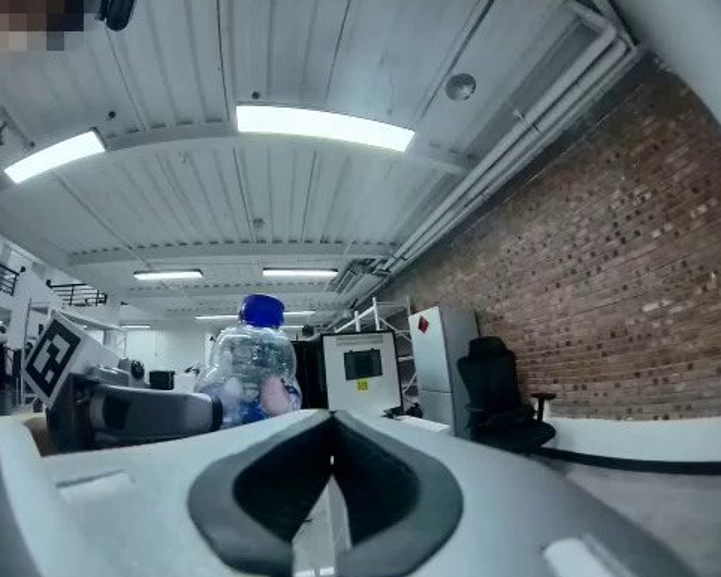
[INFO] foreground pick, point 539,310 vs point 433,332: Point 539,310.
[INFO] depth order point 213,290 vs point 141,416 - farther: Point 213,290.
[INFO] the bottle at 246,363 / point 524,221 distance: 246 centimeters.
